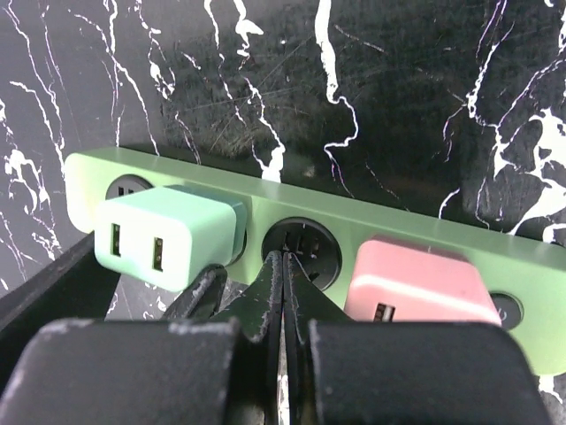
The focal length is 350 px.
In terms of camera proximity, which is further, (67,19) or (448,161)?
(67,19)

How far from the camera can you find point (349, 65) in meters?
0.151

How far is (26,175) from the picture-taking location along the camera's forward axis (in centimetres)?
24.0

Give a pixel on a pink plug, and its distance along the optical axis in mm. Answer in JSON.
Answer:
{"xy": [416, 283], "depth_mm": 97}

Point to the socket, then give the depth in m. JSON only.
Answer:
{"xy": [398, 221], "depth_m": 0.144}

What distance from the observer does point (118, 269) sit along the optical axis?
0.399 ft

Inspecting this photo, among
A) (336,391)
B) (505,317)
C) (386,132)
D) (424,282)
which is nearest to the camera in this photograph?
(336,391)

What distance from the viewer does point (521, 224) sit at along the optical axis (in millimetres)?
147

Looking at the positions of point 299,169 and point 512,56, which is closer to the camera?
point 512,56

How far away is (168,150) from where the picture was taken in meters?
0.195

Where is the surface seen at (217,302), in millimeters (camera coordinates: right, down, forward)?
(-26, 32, 129)

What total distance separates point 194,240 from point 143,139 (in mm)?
112

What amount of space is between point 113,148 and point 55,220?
8.9cm

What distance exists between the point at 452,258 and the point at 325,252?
0.048m

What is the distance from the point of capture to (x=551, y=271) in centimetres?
12.1

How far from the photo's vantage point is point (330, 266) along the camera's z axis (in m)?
0.144

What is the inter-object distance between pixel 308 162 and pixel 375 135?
34 millimetres

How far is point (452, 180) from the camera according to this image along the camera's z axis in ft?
0.494

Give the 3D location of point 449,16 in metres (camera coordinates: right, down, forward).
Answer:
(0.064, -0.078, 0.134)
